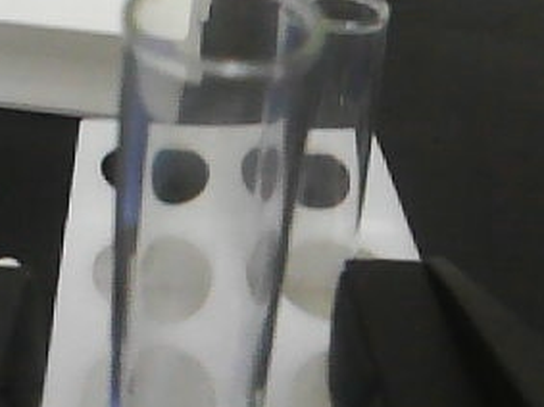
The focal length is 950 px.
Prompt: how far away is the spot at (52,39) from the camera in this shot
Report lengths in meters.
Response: approx. 0.354m

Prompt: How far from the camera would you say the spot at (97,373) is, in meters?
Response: approx. 0.156m

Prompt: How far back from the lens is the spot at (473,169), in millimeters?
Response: approx. 386mm

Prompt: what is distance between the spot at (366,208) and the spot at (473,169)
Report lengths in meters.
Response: approx. 0.198m

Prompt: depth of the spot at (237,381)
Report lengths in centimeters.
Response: approx. 10.1cm

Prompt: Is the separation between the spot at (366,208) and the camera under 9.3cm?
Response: no

